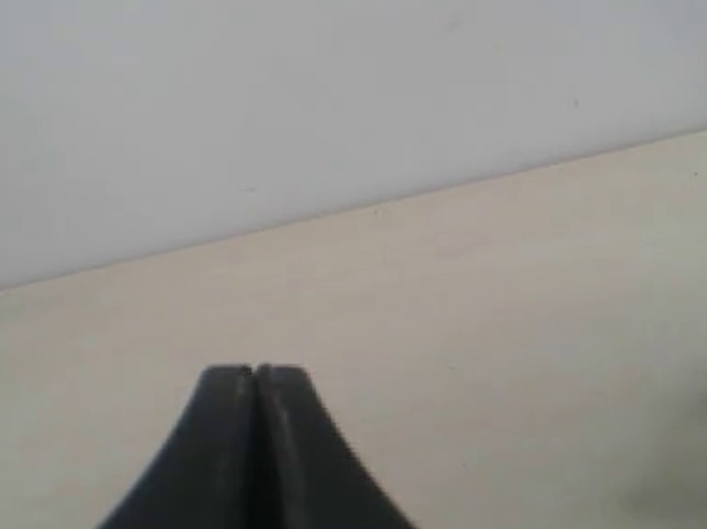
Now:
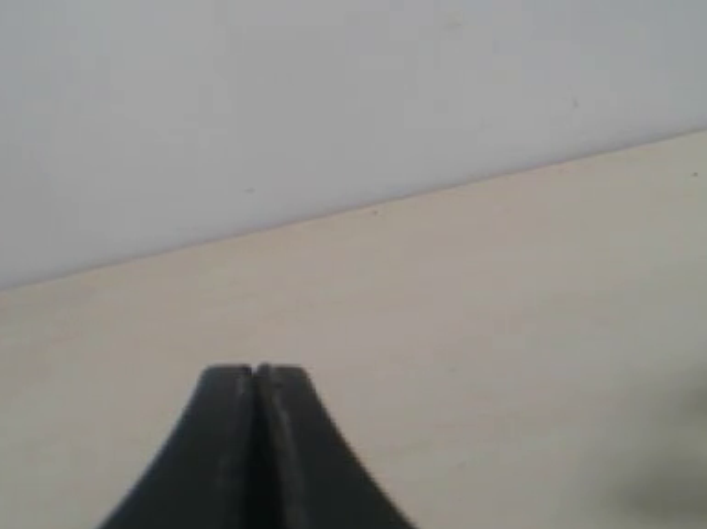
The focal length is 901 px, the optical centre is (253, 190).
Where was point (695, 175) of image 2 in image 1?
[697, 175]
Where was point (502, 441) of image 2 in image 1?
[503, 441]
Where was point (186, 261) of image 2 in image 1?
[187, 261]
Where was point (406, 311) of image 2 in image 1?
[408, 311]
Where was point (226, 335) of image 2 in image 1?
[227, 334]
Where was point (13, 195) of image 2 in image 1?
[14, 195]
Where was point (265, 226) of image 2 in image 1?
[266, 226]
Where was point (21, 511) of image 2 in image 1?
[21, 510]
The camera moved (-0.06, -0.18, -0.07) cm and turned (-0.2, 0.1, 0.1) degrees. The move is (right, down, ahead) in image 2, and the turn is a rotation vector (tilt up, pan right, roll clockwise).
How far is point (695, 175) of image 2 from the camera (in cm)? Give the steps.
Match in image 1: (697, 175)
Lens distortion: small
Without the rotation = (697, 175) rotated by (0.2, -0.1, -0.1) degrees = (695, 171)
Shift in y = 171 - 175 = -4 px, too small to triangulate
Depth by eye ~ 60.7 cm
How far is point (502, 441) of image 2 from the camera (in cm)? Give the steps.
Match in image 1: (503, 441)
Lens distortion: small
Without the rotation = (503, 441) rotated by (0.2, -0.1, -0.1) degrees = (502, 437)
Shift in y = 437 - 441 = -4 px, too small to triangulate
Depth by eye ~ 42.3 cm
